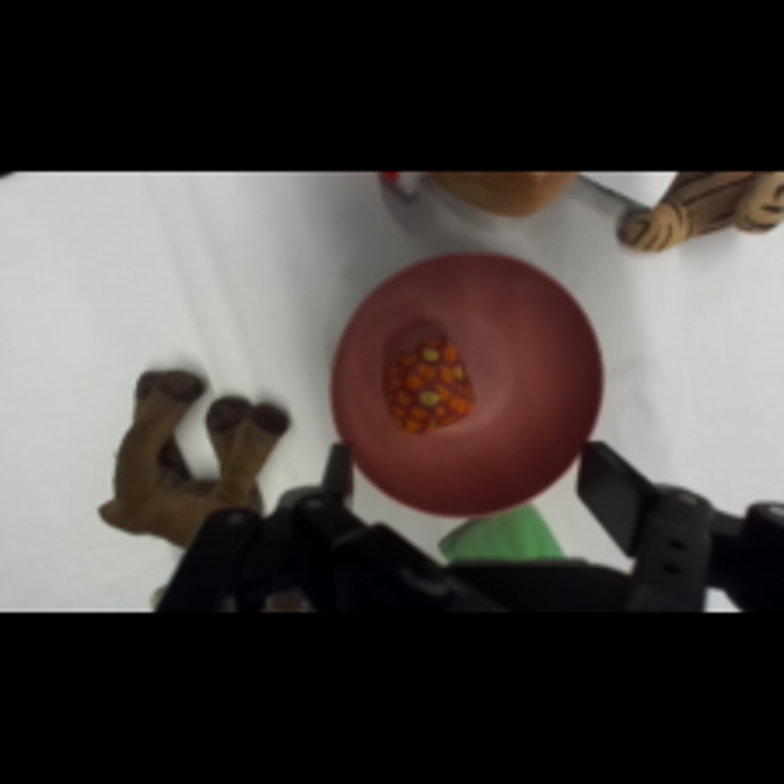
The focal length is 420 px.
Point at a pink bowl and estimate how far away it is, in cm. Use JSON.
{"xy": [533, 358], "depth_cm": 31.4}
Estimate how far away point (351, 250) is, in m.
0.316
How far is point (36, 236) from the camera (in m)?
0.318
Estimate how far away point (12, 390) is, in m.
0.341
